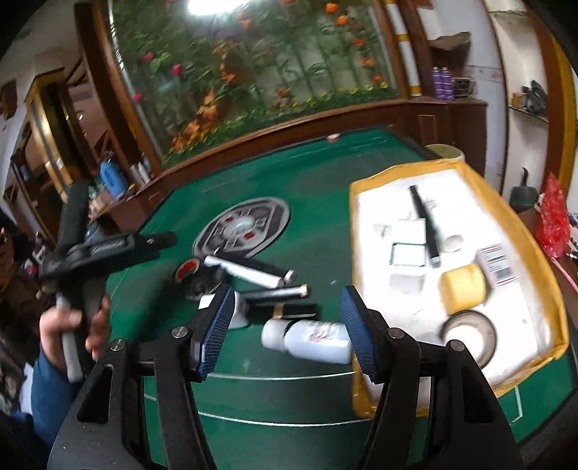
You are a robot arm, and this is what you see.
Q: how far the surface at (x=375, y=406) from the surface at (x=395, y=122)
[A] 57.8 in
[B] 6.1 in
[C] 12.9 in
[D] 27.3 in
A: [A] 57.8 in
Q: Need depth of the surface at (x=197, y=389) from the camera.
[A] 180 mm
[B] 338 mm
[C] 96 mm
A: [A] 180 mm
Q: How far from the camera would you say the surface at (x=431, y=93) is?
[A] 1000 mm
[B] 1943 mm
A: [A] 1000 mm
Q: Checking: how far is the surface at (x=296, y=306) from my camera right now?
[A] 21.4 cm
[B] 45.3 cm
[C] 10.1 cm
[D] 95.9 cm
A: [A] 21.4 cm
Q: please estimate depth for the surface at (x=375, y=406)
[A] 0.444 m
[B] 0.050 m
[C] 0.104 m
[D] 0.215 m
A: [C] 0.104 m
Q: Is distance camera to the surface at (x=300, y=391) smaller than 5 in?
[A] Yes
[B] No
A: [B] No
